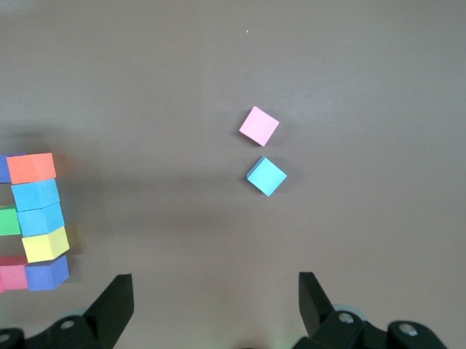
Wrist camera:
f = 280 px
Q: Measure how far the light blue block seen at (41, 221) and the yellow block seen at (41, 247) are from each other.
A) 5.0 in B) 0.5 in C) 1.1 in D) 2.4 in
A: D)
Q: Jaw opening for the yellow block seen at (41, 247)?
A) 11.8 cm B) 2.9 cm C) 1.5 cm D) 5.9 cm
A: D)
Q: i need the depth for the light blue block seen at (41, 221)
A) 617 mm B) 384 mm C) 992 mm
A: A)
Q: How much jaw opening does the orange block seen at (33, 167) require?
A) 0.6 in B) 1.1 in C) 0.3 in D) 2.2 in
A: D)
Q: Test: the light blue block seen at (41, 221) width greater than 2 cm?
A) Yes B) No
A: A)
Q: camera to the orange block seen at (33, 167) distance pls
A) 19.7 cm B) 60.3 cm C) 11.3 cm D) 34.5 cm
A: B)
